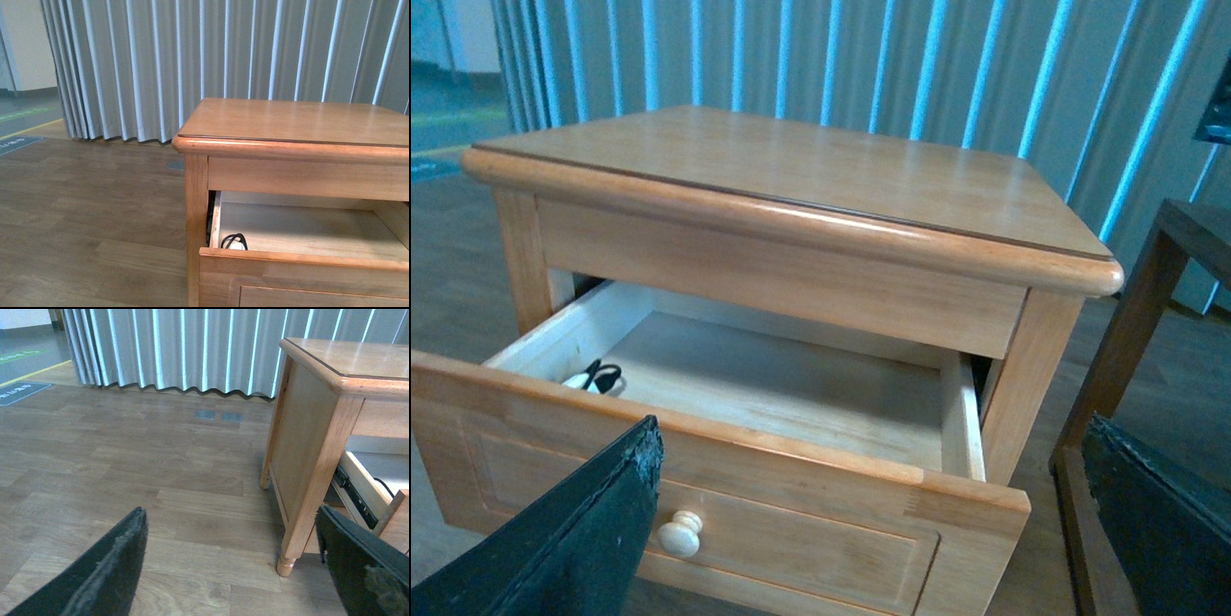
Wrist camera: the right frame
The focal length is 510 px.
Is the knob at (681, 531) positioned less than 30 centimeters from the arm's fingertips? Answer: yes
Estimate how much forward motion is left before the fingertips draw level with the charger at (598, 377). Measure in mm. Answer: 273
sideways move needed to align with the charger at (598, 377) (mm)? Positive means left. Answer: +200
